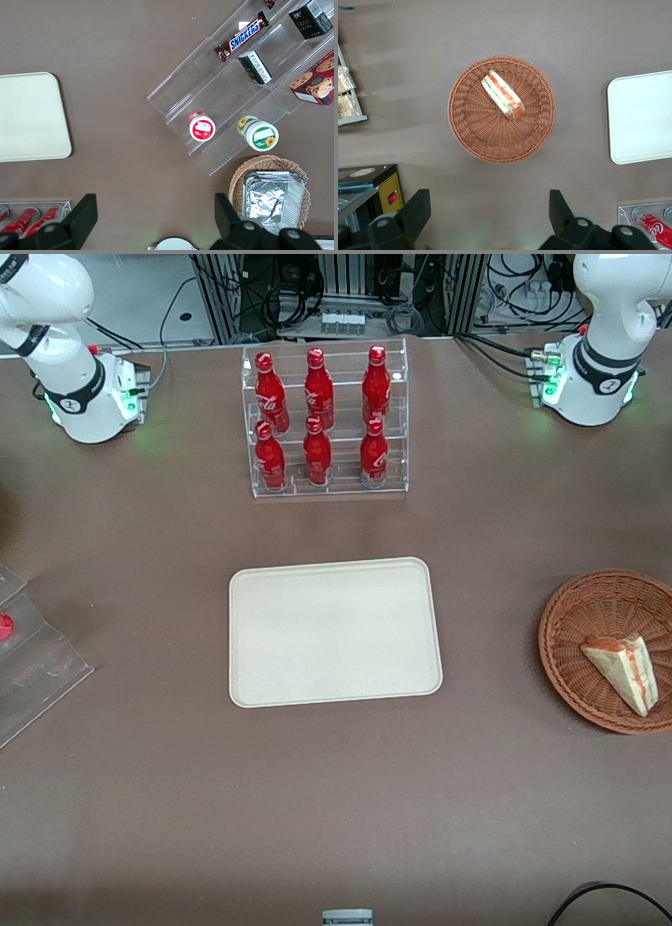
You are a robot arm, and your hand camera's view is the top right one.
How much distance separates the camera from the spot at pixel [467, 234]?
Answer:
It's roughly 0.672 m from the lens.
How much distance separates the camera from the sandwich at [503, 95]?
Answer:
It's roughly 0.485 m from the lens.
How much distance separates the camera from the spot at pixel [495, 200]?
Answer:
It's roughly 0.651 m from the lens.
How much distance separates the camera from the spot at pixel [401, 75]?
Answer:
It's roughly 0.577 m from the lens.
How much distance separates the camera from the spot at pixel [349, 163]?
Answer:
It's roughly 0.622 m from the lens.
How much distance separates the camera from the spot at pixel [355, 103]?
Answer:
It's roughly 0.562 m from the lens.
